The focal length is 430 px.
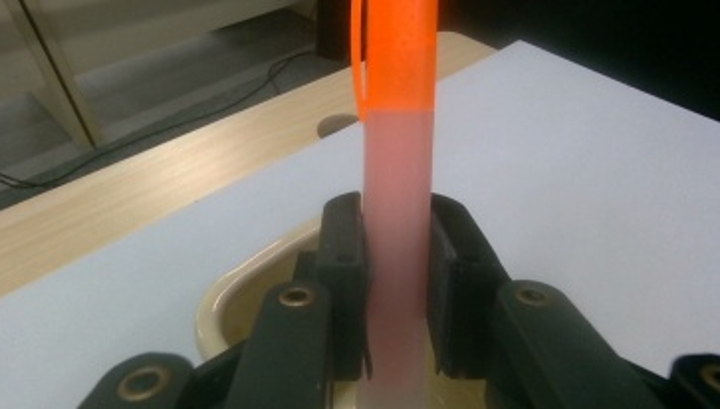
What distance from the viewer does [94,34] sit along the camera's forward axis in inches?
46.72

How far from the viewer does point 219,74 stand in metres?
1.679

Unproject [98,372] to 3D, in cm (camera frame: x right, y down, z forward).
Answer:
(-12.9, 8.3, 20.8)

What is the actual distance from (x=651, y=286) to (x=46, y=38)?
4.575ft

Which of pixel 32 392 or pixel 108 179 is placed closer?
pixel 32 392

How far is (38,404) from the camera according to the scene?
196 millimetres

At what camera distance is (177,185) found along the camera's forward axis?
0.333 meters

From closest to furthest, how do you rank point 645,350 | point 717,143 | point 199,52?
point 645,350, point 717,143, point 199,52

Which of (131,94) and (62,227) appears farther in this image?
(131,94)

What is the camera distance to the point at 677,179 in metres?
0.331

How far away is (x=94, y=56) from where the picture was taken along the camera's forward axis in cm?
121.6

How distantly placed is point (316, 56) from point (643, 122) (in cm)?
159.3

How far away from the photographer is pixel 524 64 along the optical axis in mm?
447

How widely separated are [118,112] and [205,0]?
489mm

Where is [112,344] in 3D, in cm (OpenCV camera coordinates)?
(-12.8, 7.2, 21.8)

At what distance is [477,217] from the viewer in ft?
0.964

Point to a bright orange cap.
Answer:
(401, 56)

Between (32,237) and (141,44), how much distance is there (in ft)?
4.007

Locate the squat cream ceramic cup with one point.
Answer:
[256, 292]
